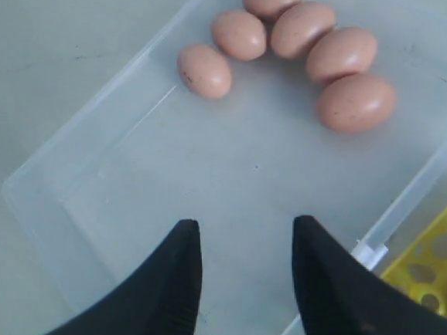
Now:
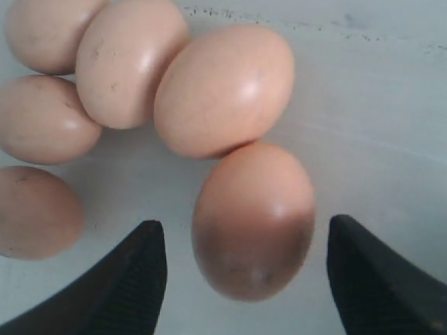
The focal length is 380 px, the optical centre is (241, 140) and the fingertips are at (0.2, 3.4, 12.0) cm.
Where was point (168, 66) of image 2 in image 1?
[322, 37]
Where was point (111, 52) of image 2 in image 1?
[305, 17]
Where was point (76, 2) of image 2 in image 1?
out of view
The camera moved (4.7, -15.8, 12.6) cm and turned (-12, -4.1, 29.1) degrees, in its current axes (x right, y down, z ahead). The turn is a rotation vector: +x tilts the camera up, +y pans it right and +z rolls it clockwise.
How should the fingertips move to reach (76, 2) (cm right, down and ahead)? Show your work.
In image 1: out of view, so can't triangulate
Depth: about 15.6 cm
Right of the camera = (x - centre x) * depth / focal length = (76 - 241) * 15.6 / 380 = -6.8 cm
Down from the camera = (y - centre y) * depth / focal length = (2 - 140) * 15.6 / 380 = -5.7 cm
Offset = (right, down, depth) - fingertips = (-6.8, -5.7, 15.6) - (0.2, 3.4, 12.0) = (-7.0, -9.1, 3.6) cm
If I closed now, would that point be between the fingertips? no
